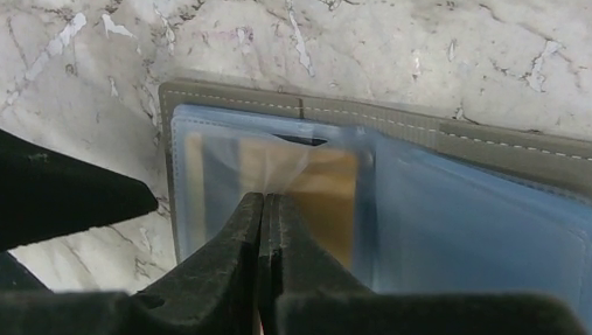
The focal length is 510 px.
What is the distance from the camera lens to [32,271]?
30.7 cm

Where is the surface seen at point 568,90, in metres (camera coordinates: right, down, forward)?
(0.062, -0.018, 0.114)

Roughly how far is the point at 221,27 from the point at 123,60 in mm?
55

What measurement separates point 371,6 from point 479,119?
1.61 inches

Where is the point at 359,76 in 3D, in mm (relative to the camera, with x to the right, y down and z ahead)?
(18, -26, 142)

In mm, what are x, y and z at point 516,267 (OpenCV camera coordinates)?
(52, 24, 121)

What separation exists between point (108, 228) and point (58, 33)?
9.2cm

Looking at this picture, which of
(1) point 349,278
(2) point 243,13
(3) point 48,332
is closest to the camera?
(3) point 48,332

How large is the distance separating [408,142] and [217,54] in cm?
7.2

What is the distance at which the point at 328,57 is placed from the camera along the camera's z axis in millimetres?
146

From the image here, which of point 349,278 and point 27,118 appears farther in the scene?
point 27,118

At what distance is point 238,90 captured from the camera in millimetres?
168

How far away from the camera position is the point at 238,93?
0.168 meters

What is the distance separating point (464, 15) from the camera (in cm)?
12.1

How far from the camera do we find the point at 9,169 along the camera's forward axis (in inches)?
5.75

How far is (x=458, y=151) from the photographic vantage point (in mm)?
131

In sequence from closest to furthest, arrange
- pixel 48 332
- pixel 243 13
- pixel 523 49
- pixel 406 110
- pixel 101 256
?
pixel 48 332
pixel 523 49
pixel 406 110
pixel 243 13
pixel 101 256

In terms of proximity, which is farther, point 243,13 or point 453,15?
point 243,13

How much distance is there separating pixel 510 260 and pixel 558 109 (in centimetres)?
3.7

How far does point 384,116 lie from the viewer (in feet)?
0.464

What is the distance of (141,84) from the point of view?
19.6cm

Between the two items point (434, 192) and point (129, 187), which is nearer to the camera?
point (434, 192)

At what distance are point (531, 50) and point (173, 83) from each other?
0.122m
